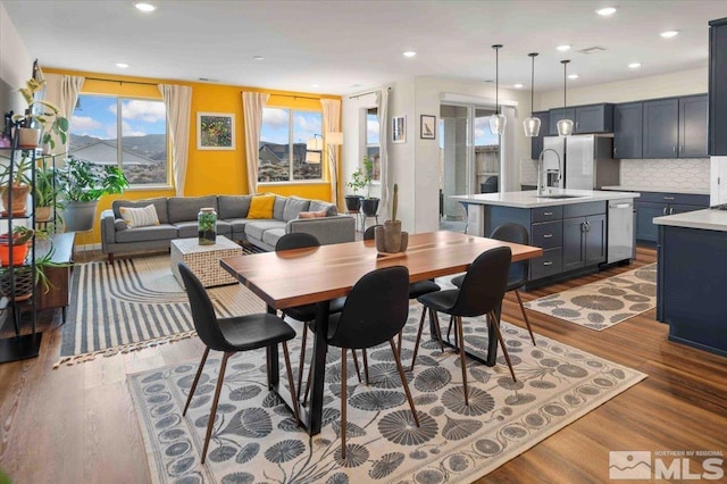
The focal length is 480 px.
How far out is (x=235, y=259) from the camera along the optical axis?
2.86 metres

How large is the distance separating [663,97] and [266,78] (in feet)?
20.7

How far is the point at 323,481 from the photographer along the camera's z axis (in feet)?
6.61

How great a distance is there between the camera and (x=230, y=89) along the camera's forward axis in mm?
8312

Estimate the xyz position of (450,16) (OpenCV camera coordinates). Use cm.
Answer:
(83, -215, 459)

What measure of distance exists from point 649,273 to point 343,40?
14.5ft

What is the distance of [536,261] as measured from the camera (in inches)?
194

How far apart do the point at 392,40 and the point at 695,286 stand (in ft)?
12.7

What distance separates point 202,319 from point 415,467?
1143 millimetres

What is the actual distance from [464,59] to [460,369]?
4750 millimetres

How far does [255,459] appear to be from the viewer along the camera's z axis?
2.17m

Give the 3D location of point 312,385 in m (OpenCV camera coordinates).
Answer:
(-0.24, 0.69, 2.32)

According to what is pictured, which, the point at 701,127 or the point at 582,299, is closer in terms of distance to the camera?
the point at 582,299

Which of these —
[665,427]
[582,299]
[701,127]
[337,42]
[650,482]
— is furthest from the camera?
[701,127]

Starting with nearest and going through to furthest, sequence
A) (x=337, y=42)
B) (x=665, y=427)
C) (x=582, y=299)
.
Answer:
(x=665, y=427)
(x=582, y=299)
(x=337, y=42)

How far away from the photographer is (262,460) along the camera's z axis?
2.16 m

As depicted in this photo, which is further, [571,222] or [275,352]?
[571,222]

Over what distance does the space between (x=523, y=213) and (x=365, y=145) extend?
4765mm

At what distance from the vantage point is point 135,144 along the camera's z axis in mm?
7742

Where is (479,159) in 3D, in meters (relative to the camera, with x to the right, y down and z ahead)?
(2.15, -1.52, 8.92)

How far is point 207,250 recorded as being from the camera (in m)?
5.09

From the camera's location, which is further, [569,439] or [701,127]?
[701,127]

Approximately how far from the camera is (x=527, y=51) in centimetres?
602
